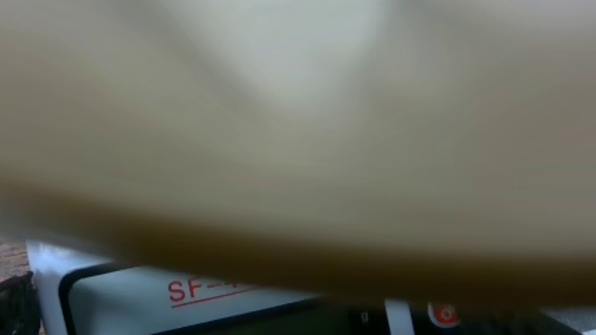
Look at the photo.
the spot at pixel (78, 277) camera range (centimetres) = 9.4
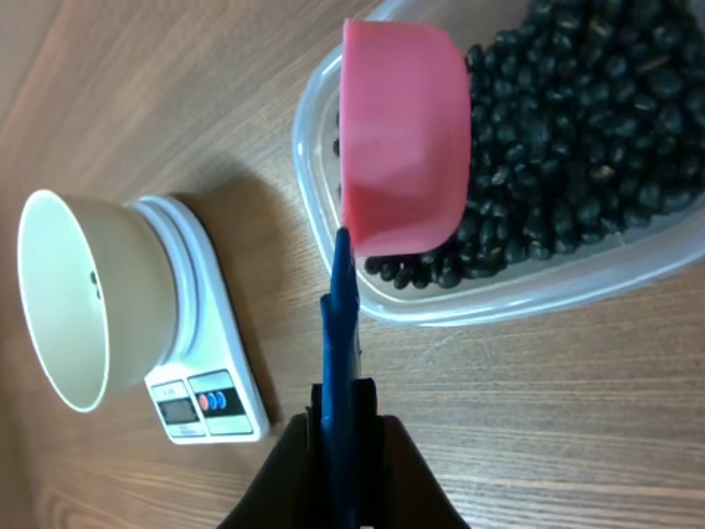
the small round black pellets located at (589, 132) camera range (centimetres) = 17.9
